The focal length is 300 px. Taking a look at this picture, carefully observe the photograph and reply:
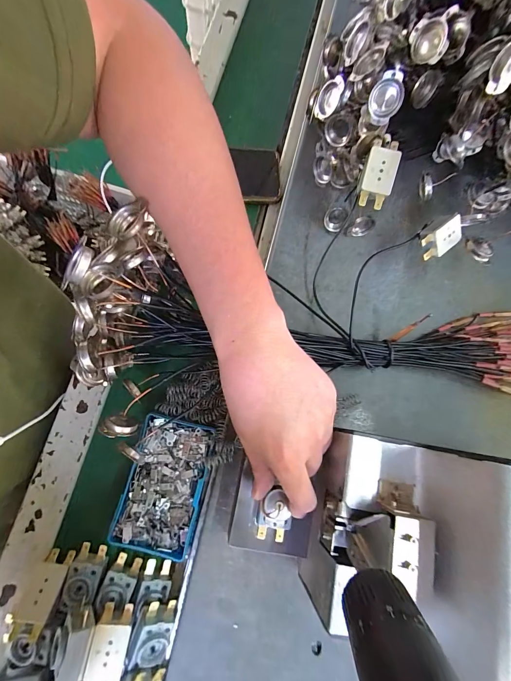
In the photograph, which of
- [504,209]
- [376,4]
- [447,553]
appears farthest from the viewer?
[504,209]

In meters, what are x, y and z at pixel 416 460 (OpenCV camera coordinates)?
(0.118, 0.088, 0.218)

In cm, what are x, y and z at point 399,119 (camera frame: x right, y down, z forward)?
(16.4, -25.1, 33.7)

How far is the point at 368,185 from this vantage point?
274 mm

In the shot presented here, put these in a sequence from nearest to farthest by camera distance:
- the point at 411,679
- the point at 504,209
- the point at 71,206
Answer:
the point at 411,679 → the point at 504,209 → the point at 71,206

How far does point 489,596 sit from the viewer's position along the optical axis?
0.15 metres

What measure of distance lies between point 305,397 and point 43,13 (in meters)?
0.25

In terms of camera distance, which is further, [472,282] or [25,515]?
[472,282]

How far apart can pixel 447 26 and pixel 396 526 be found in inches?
16.12

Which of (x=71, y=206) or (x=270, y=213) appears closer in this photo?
(x=270, y=213)

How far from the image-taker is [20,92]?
0.506ft

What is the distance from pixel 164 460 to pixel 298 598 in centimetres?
16.8

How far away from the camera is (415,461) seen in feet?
0.72

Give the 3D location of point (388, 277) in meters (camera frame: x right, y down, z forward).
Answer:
(0.153, -0.072, 0.342)

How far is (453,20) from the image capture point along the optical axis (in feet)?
0.86

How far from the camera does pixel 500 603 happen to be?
0.15m

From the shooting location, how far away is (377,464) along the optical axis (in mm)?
216

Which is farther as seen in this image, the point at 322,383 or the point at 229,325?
the point at 322,383

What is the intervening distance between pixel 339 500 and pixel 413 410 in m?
0.16

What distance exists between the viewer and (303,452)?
20.1 centimetres

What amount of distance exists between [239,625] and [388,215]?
437 mm

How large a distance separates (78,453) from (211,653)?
20.5 centimetres

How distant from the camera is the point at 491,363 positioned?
11.31 inches
